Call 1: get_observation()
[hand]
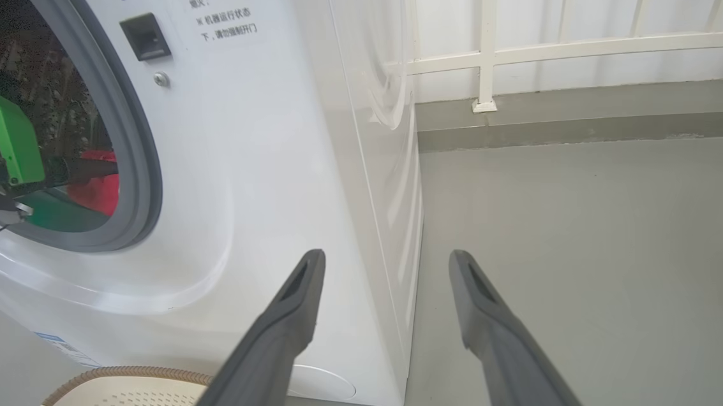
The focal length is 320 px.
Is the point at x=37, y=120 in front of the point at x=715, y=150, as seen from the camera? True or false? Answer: True
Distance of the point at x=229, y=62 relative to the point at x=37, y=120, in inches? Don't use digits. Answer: Twenty inches
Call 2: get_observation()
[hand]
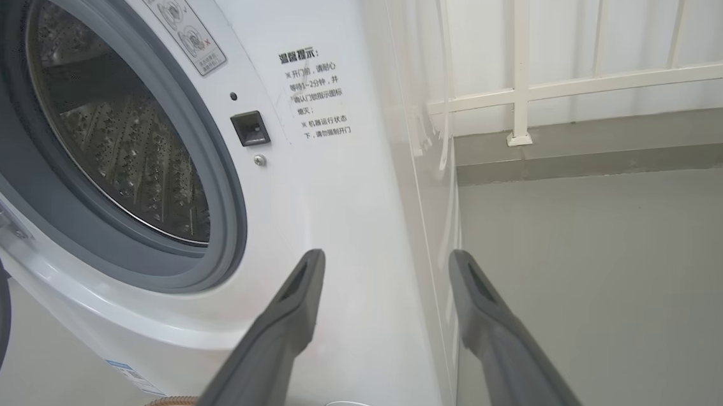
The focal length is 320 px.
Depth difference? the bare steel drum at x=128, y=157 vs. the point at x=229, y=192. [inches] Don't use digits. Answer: Eleven inches
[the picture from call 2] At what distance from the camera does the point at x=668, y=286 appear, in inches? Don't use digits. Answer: Nineteen inches
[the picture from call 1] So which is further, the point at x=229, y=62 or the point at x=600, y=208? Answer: The point at x=600, y=208
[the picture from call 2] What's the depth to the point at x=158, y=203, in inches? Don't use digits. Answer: Twenty-one inches
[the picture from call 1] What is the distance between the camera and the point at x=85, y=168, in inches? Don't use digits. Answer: Sixteen inches
